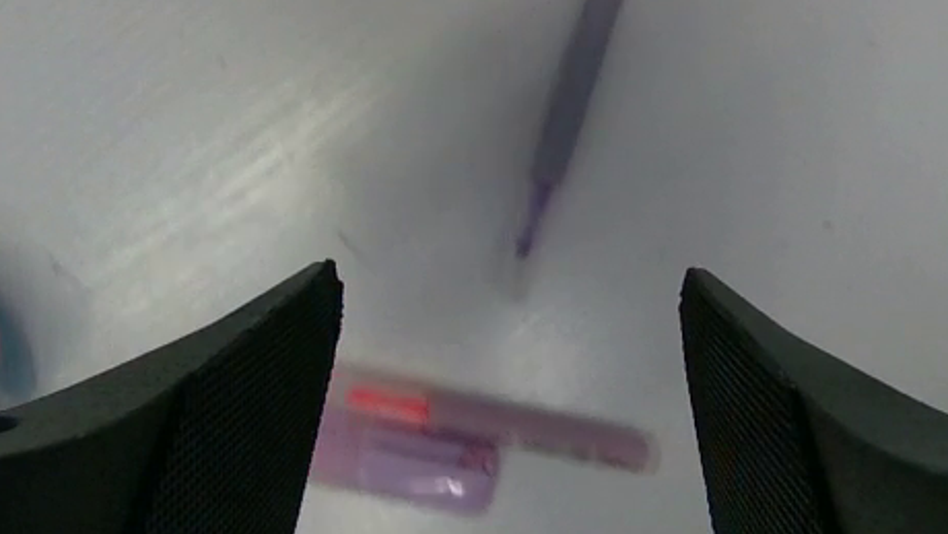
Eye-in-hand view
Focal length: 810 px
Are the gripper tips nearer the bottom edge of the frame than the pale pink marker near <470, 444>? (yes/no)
no
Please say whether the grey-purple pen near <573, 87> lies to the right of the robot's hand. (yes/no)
yes
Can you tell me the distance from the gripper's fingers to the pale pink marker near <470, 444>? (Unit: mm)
approx. 128 millimetres
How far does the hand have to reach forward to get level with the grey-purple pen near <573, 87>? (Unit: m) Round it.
approx. 0.11 metres
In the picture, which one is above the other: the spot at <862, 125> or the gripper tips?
the spot at <862, 125>
